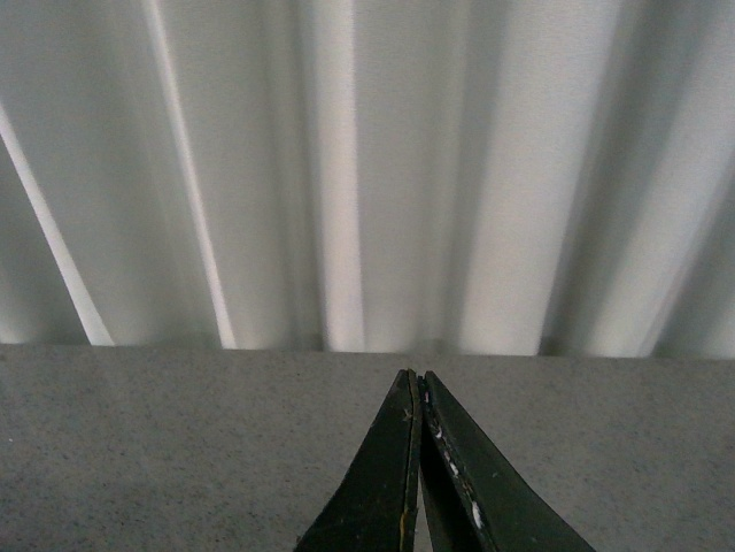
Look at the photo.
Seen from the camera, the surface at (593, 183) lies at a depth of 49 centimetres.
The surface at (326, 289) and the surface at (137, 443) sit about 24 centimetres from each other.
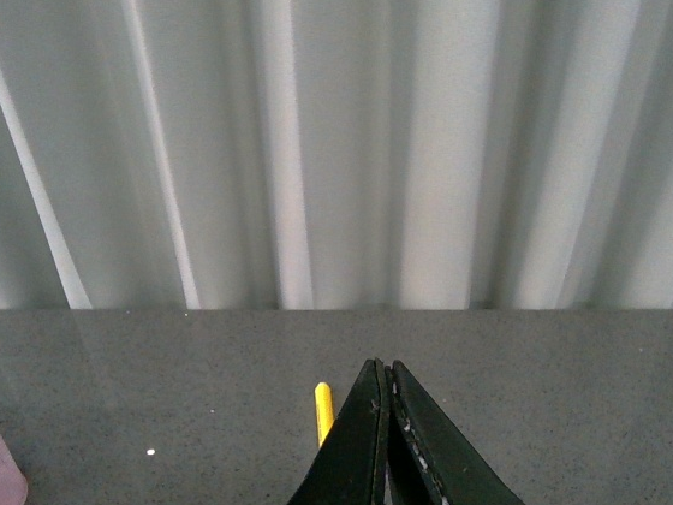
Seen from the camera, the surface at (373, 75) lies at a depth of 54 centimetres.
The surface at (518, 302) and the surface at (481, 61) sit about 34 centimetres from each other.
